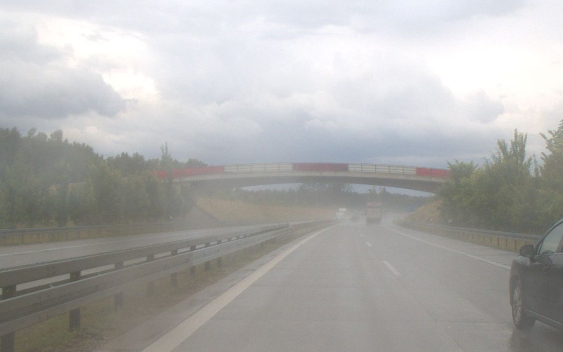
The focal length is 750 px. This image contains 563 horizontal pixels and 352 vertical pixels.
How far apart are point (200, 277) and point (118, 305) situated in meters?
5.37

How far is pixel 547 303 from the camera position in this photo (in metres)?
8.87

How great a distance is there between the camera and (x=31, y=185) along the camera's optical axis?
48461 mm

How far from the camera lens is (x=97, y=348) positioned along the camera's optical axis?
28.6 feet

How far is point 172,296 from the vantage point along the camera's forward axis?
13854 mm

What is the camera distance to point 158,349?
8433 mm

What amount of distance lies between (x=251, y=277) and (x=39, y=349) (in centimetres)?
967

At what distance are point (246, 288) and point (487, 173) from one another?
4521cm

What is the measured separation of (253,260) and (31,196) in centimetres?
2765

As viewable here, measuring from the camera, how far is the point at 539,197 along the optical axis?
44273 millimetres

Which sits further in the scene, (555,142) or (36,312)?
(555,142)

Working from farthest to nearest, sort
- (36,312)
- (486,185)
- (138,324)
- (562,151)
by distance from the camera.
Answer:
(486,185), (562,151), (138,324), (36,312)

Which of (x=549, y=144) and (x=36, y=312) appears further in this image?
(x=549, y=144)

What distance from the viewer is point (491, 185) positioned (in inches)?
2223

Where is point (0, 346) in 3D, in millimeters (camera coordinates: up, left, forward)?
(-1960, 3372, 9305)

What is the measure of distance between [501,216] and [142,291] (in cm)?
4152

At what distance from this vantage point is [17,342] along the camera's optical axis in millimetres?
9300

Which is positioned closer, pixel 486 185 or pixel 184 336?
pixel 184 336

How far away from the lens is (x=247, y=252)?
27.7 metres

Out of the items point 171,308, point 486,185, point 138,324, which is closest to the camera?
point 138,324

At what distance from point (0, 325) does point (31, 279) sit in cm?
136

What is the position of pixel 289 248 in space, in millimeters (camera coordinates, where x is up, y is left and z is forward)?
(-3072, -347, 33282)

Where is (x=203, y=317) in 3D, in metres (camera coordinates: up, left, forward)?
(-2.00, 1.15, 11.19)
